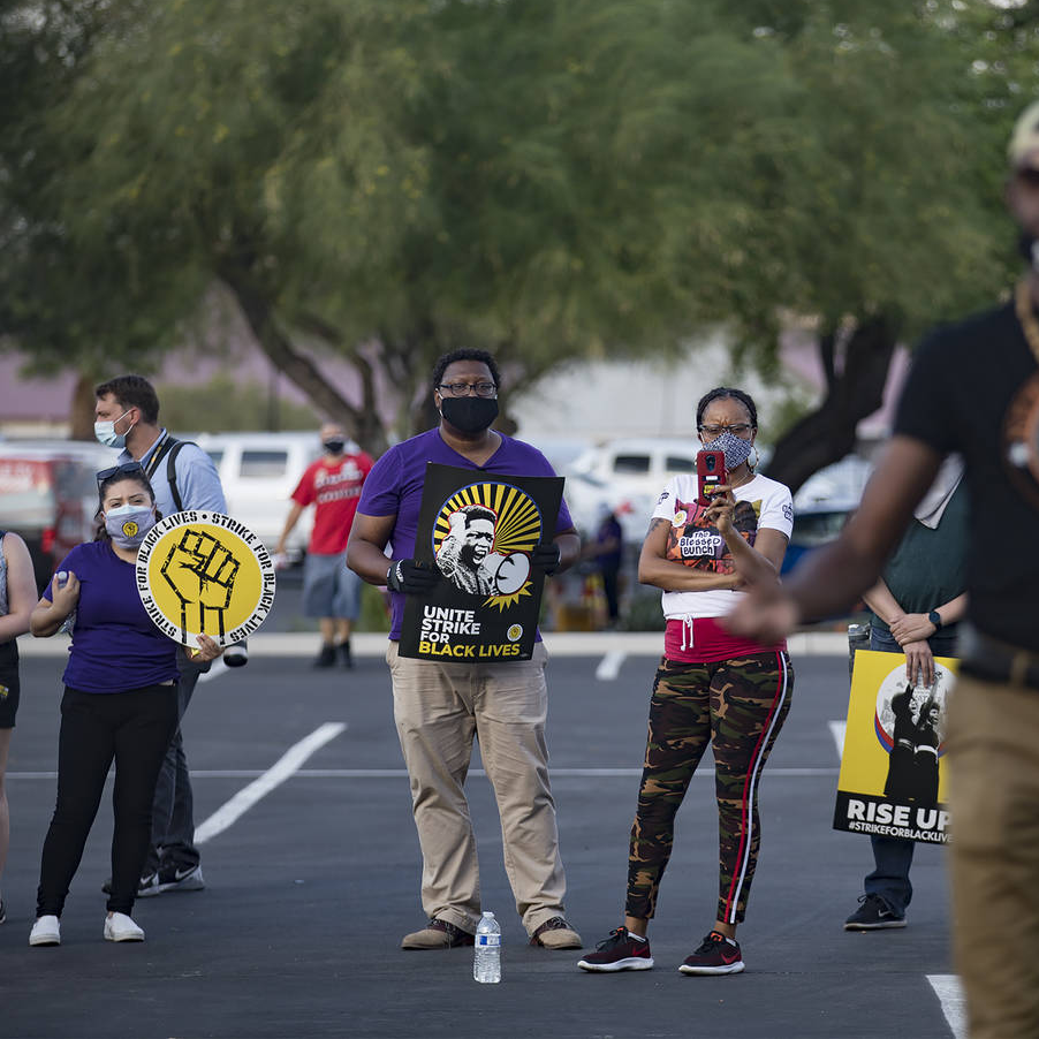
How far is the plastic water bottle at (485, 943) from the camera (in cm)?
1295.3
